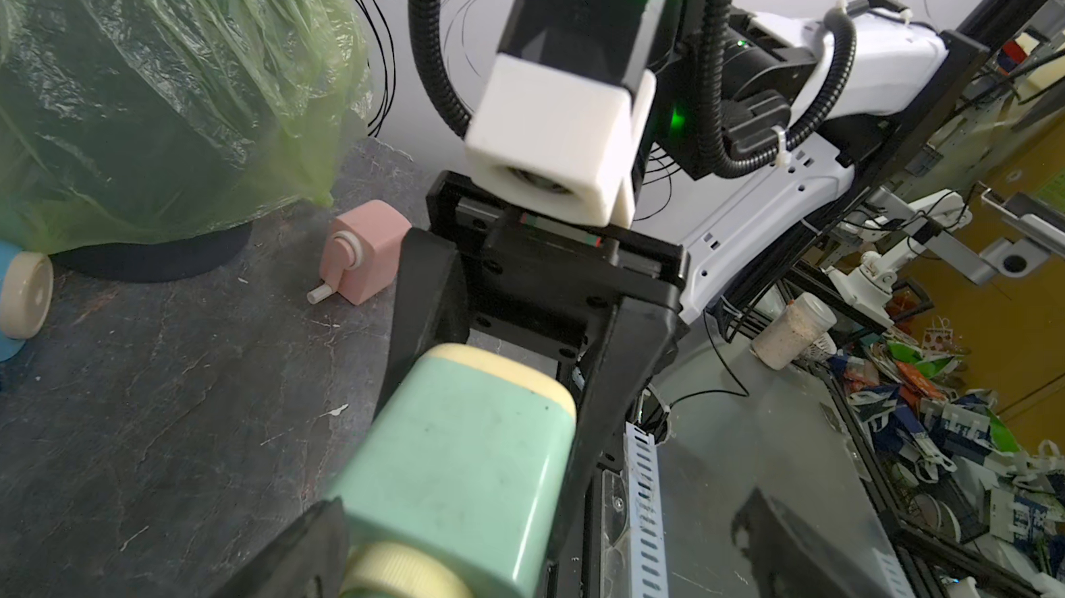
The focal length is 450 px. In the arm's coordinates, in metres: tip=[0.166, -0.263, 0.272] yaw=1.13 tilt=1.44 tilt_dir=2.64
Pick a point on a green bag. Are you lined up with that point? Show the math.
Green bag: at (135, 79)
Where the gripper would land if lowered straight down: (522, 541)
Gap right in the picture ≈ -0.204 m
Gap up in the picture ≈ 0.193 m
Picture right, in the arm's axes = (cos(yaw), sin(yaw)) = (cos(1.13), sin(1.13)) = (0.427, 0.904)
Picture up, in the arm's axes = (-sin(yaw), cos(yaw)) = (-0.904, 0.427)
Move = gap right * picture right + gap up * picture up = -0.204 * (0.427, 0.904) + 0.193 * (-0.904, 0.427) = (-0.262, -0.102) m
Goal = tip + move = (0.166, -0.263) + (-0.262, -0.102) = (-0.096, -0.365) m
Length of the move = sqrt((-0.262)^2 + (-0.102)^2) = 0.281 m
Lined up (within 0.02 m)? 0.281 >= 0.02, so no
